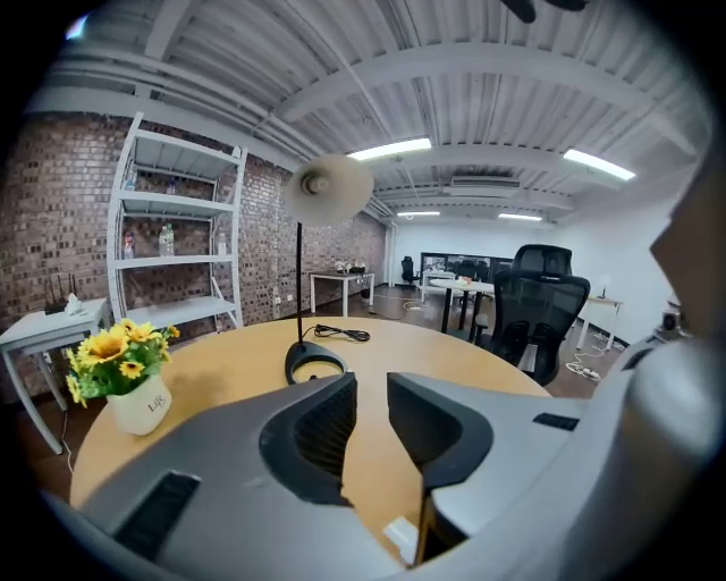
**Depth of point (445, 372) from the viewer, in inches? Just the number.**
15.4

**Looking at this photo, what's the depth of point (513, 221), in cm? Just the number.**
413.6

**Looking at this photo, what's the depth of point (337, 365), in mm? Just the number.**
412

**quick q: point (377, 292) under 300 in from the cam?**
Yep

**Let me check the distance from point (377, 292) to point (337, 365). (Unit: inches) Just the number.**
182.4

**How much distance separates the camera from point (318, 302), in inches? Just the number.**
129.6

